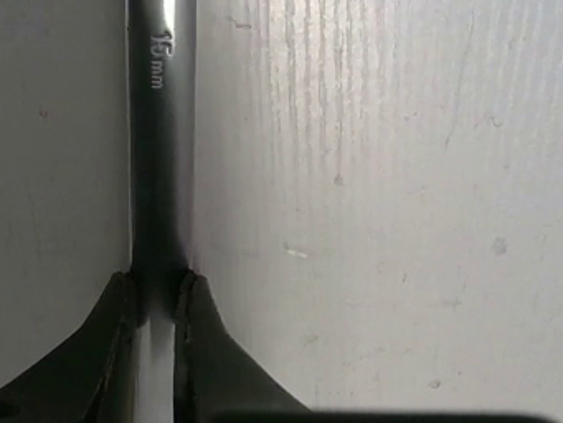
* **depth to point (x=60, y=329):** 0.146m
* **point (x=283, y=321) distance from point (x=63, y=395):** 0.084m
* **distance between point (x=342, y=258) and point (x=261, y=281):** 0.019m
* **distance from point (x=60, y=329) to point (x=30, y=131):** 0.048m
* **closer to viewer point (x=342, y=258) vs point (x=63, y=395):** point (x=63, y=395)
* **point (x=283, y=321) vs point (x=243, y=28) farther:** point (x=283, y=321)
